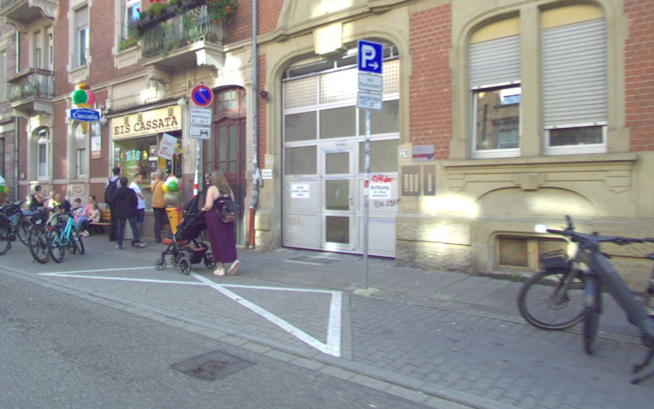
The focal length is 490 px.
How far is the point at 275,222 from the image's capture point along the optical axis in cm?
1024

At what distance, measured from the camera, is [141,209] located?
11447mm

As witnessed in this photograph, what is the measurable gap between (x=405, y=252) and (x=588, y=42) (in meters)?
3.93

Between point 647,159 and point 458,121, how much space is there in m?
2.48

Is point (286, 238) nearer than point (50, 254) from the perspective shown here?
No

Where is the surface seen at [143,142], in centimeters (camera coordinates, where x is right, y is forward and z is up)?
(-564, 1469, 186)

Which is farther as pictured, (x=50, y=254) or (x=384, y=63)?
(x=50, y=254)

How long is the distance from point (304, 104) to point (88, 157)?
8911mm

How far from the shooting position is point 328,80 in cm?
947

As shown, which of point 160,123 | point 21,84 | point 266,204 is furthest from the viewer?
point 21,84

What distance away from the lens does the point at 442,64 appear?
7.84 metres

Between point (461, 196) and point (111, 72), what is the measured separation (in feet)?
37.3

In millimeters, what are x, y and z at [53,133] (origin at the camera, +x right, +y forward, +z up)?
(-9827, 16881, 2451)

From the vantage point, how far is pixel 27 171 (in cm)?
1826

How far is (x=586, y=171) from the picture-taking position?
6.74m

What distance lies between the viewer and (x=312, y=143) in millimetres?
9800

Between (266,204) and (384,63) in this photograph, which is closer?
(384,63)

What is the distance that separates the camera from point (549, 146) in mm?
7136

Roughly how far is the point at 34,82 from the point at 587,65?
19011 mm

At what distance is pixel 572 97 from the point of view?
6898mm

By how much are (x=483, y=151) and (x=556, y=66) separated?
1.53m

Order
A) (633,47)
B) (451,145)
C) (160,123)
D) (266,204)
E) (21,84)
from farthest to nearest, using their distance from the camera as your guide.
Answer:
1. (21,84)
2. (160,123)
3. (266,204)
4. (451,145)
5. (633,47)

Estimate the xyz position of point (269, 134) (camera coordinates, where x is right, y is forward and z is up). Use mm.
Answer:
(-1225, 10205, 1436)
